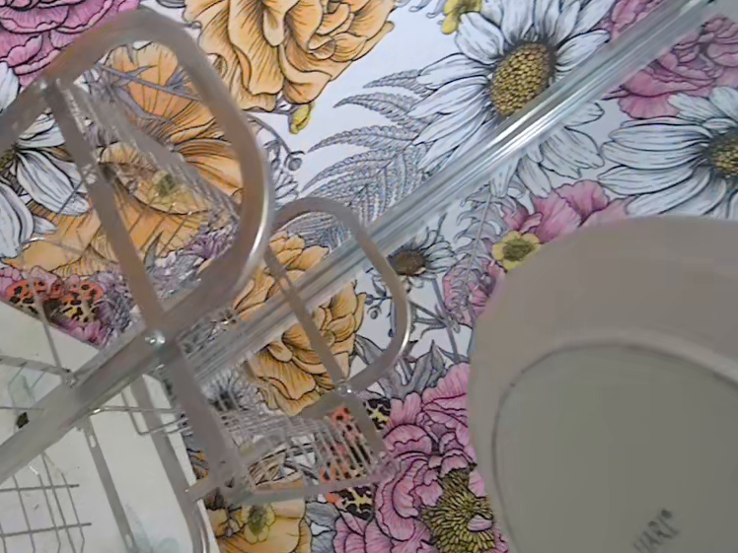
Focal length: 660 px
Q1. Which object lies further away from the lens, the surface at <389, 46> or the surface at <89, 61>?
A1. the surface at <389, 46>

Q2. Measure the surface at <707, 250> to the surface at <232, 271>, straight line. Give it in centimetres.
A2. about 16.2 cm

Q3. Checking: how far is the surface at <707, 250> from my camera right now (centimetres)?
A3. about 22.0 cm

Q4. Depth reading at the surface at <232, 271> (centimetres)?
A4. about 28.2 cm

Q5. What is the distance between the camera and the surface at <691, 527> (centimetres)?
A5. about 23.6 cm

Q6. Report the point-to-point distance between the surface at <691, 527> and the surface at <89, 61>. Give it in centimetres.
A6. about 31.5 cm

